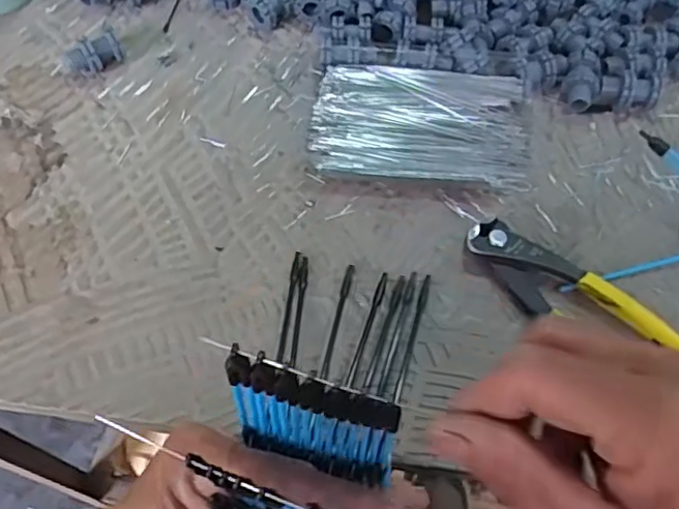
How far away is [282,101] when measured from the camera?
1.381ft

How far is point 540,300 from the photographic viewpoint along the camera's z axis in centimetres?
34.6

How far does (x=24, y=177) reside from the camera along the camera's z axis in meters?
0.39

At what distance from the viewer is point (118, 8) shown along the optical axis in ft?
1.51

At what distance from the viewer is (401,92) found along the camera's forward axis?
15.97 inches

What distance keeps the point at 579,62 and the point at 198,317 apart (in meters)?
0.29

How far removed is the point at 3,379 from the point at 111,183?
0.13m

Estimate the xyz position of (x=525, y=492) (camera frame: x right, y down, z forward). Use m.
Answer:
(0.051, 0.065, 0.174)

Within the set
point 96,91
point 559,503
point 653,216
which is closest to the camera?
point 559,503

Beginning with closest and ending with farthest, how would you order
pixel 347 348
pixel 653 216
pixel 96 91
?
1. pixel 347 348
2. pixel 653 216
3. pixel 96 91

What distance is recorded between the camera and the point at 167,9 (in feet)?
1.51

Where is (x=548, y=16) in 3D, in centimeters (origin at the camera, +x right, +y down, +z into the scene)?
(14.2, -16.2, 43.5)

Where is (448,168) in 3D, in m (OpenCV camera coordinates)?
(0.067, -0.053, 0.391)

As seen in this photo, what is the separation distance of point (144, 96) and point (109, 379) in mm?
190

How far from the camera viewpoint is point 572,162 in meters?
0.40

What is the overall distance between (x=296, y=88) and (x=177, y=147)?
0.291 ft

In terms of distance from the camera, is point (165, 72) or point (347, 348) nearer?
point (347, 348)

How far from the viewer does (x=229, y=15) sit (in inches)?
18.01

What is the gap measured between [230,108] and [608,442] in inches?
12.87

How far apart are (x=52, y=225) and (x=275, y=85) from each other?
16.7cm

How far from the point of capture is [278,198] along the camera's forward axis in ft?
1.26

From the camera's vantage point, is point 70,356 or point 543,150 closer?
point 70,356

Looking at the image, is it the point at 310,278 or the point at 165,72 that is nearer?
the point at 310,278
